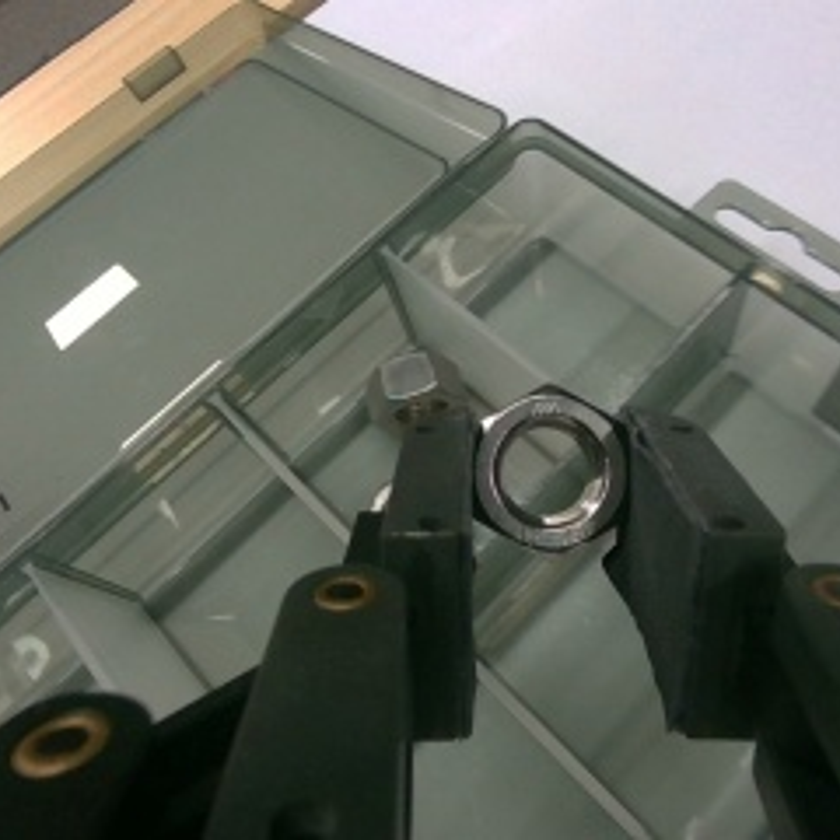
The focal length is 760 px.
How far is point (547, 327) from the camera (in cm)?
20.1
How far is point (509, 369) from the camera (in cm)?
15.9
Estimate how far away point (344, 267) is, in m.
0.167
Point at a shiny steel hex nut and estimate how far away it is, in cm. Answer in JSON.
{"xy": [418, 390], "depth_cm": 17.7}
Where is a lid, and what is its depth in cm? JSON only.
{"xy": [19, 386], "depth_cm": 21.3}
